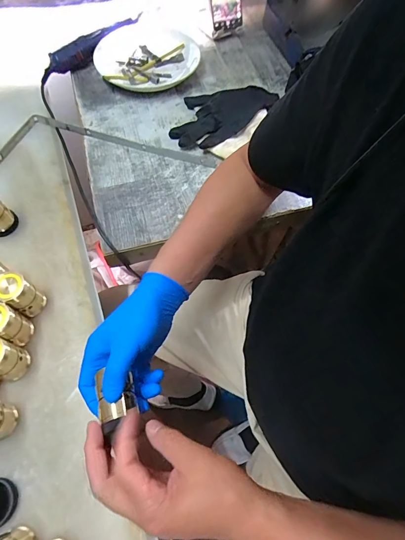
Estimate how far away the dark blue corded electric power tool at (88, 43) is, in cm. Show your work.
Edges: (48, 68), (141, 13)
Physical size across the view ≈ 21.2 cm
Size in the image = √((141 - 48)² + (68 - 13)²) = 108 px
Focal length ≈ 330 px
Depth = focal length × physical size / size in the image = 330 × 21.2 / 108 = 64.8 cm
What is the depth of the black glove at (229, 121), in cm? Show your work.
Edges: (169, 135), (279, 96)
Physical size across the view ≈ 20.7 cm
Size in the image = √((279 - 169)² + (135 - 96)²) = 117 px
Depth = focal length × physical size / size in the image = 330 × 20.7 / 117 = 58.4 cm
